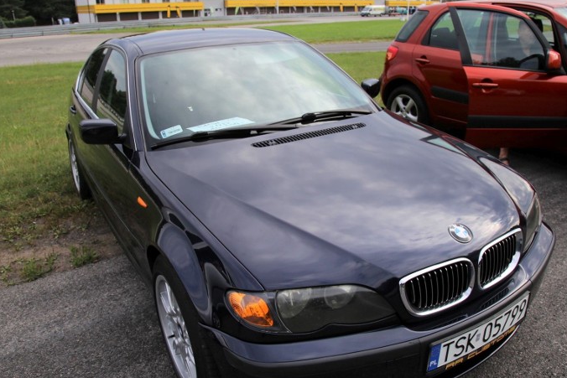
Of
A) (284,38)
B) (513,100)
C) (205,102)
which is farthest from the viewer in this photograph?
(513,100)

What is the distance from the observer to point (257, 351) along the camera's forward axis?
6.07ft

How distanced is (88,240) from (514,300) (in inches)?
129

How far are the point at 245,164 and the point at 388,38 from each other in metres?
25.0

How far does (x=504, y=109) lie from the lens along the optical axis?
16.4 ft

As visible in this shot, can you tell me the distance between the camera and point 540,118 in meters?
4.88

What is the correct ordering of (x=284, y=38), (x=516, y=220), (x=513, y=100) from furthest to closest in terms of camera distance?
1. (x=513, y=100)
2. (x=284, y=38)
3. (x=516, y=220)

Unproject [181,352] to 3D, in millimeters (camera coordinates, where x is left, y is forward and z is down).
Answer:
(488, 2443, 783)

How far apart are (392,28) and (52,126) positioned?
102 feet

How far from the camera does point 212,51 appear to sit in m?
3.39

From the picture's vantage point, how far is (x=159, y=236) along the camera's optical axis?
7.80 ft

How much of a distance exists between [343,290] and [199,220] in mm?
700

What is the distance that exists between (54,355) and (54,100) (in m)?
9.07

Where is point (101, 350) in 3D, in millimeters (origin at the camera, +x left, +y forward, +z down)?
(1004, 2810, 890)

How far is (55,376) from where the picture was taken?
263 cm

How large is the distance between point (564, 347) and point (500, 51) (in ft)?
11.4

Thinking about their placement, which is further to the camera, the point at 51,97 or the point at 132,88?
the point at 51,97

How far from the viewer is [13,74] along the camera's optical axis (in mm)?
15989

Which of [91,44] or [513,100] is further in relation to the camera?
[91,44]

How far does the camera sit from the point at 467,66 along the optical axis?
17.4 ft

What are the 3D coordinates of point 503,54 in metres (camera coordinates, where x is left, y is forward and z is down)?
(-2.28, 5.16, -1.39)

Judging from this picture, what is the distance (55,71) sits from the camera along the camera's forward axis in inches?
637

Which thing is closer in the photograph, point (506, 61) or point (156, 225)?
point (156, 225)
